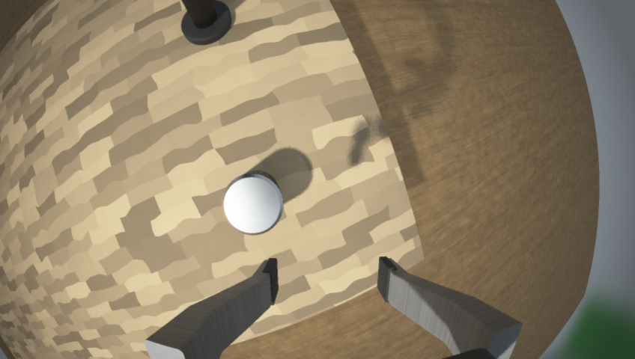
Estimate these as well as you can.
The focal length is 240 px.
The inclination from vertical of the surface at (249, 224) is 90°.
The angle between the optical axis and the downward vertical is 12°.
